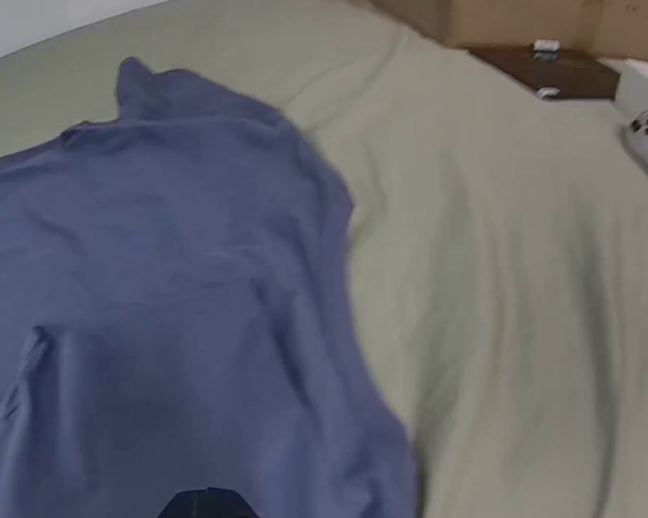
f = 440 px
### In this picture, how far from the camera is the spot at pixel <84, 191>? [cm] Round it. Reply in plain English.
From the lens, the spot at pixel <84, 191> is about 34 centimeters away.

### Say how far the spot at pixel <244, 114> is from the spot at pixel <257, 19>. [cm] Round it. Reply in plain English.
Between the spot at pixel <244, 114> and the spot at pixel <257, 19>, the distance is 39 centimeters.

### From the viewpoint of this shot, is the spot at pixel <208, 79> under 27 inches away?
Yes

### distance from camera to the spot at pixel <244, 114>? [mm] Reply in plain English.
Relative to the camera, the spot at pixel <244, 114> sits at a depth of 409 millimeters.

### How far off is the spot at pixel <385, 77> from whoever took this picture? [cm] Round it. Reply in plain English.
The spot at pixel <385, 77> is at a depth of 49 centimeters.

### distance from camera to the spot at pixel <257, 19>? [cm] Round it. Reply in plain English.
The spot at pixel <257, 19> is at a depth of 68 centimeters.

